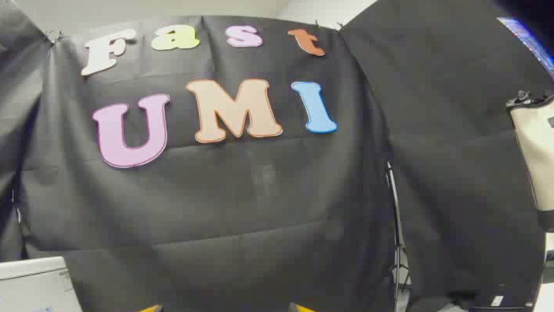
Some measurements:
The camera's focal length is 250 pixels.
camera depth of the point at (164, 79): 94.3 centimeters
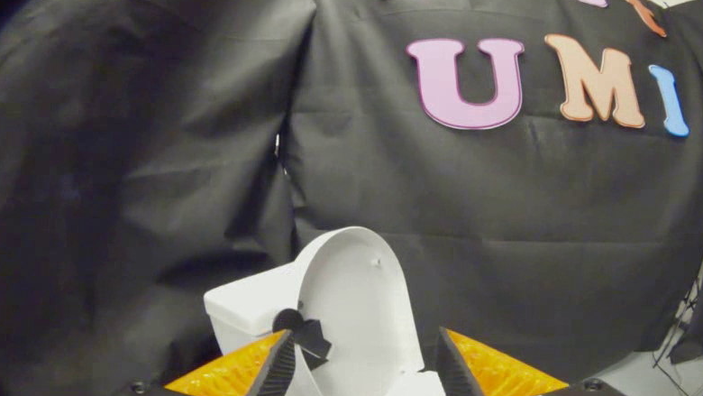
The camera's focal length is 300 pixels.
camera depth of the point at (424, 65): 72.6 centimeters
